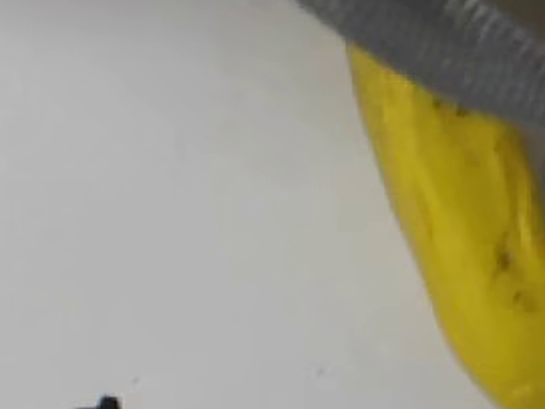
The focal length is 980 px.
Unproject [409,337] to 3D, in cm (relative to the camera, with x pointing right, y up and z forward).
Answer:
(3.7, -3.6, 26.7)

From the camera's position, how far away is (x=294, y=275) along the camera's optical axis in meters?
0.27

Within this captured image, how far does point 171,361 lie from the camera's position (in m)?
0.28

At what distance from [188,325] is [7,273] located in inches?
2.14

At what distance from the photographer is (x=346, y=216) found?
10.51 inches

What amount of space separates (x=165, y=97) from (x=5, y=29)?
0.05 metres

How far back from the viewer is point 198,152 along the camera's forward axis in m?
0.27

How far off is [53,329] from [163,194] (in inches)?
2.03

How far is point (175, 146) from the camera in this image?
10.79 inches

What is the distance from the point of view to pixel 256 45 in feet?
0.88

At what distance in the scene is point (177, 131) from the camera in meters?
0.27

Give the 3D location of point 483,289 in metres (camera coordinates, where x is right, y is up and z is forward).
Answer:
(0.049, -0.020, 0.225)

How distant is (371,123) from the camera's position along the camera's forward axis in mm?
236

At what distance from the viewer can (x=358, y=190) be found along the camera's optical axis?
10.46 inches

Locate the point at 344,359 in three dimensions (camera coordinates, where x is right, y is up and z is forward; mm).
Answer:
(20, -43, 271)
